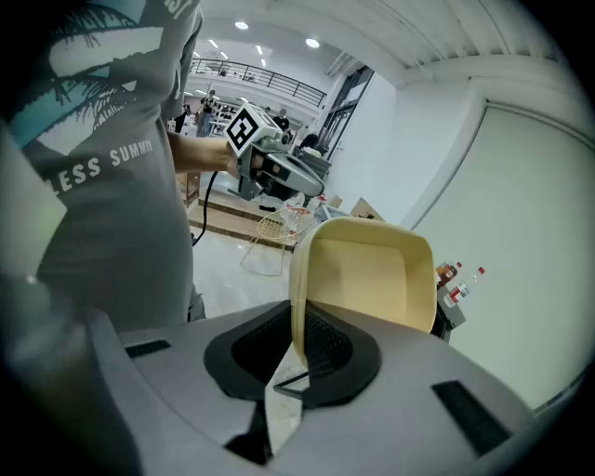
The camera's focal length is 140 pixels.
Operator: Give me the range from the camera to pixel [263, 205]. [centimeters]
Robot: 209.5cm
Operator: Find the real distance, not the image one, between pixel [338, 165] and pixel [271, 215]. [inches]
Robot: 63.5in
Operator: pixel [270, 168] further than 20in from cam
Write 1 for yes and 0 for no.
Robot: 0
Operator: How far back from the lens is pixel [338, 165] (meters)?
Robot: 2.449m
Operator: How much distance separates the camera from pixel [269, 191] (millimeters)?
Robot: 274mm
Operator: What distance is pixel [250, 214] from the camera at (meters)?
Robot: 1.886m
